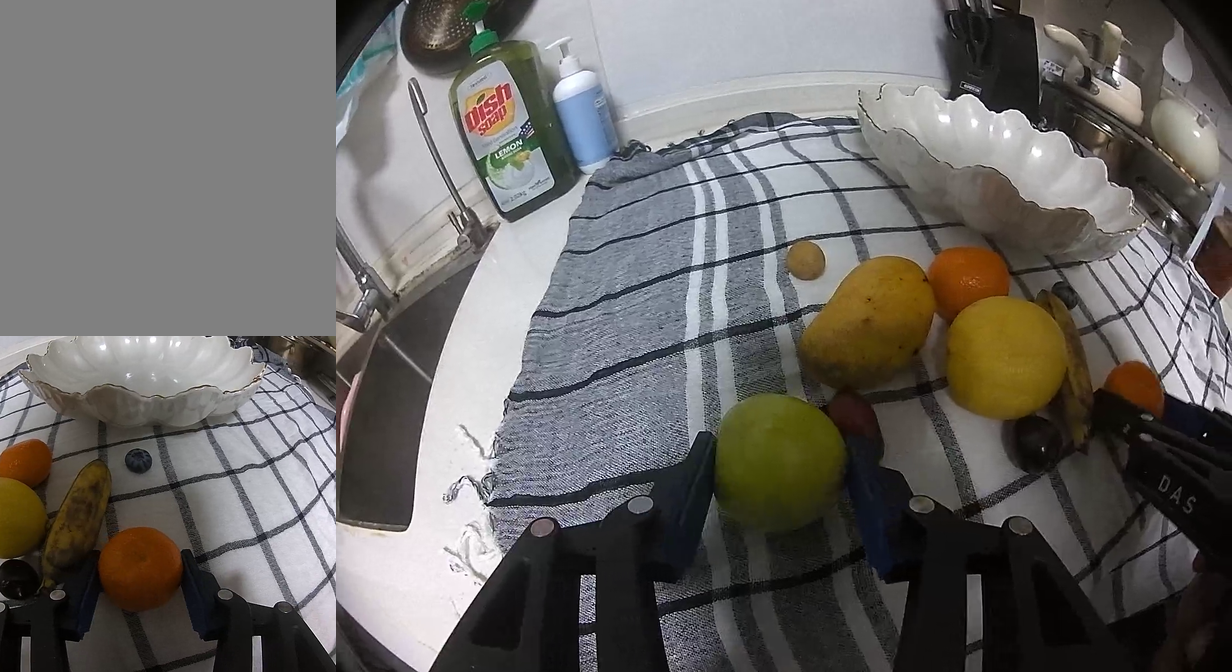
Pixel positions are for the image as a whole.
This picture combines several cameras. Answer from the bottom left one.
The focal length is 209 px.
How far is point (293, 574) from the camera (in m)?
0.12
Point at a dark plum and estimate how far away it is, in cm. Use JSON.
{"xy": [17, 578], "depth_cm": 10.4}
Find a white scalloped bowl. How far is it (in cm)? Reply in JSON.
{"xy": [222, 398], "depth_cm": 13.6}
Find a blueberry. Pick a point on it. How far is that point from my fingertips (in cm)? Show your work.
Where the fingertips would meet: pixel (142, 557), depth ≈ 12.9 cm
Blueberry: pixel (138, 461), depth ≈ 16.0 cm
Ahead = object depth - fingertip depth = 16.0 - 12.9 = 3.1 cm
Right of the fingertips ≈ -0.3 cm
Down from the fingertips ≈ -6.7 cm
Distance = sqrt(ahead^2 + right^2 + down^2) = sqrt(3.1^2 + (-0.3)^2 + (-6.7)^2) = 7.4 cm
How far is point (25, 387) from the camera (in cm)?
28.1
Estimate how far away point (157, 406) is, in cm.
13.5
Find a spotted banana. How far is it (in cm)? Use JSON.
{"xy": [78, 514], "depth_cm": 12.2}
